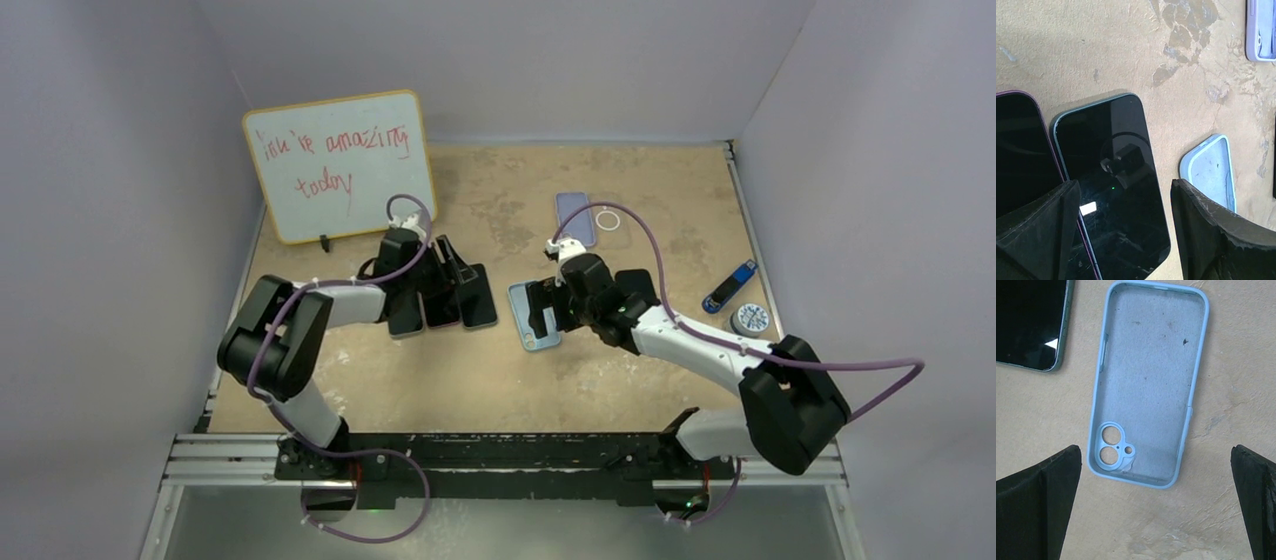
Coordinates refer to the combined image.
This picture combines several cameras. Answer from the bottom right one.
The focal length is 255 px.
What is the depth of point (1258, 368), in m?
0.186
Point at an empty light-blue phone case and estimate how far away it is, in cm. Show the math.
Location: (1152, 367)
Edges: (1096, 376), (1194, 390)
Span in pixels = √((1194 − 1096)² + (390 − 376)²) = 99 px
Real span ≈ 7.8 cm
Depth = focal length × real span / span in pixels = 255 × 7.8 / 99 = 20.1 cm
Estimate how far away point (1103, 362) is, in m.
0.200
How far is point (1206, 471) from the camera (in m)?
0.203
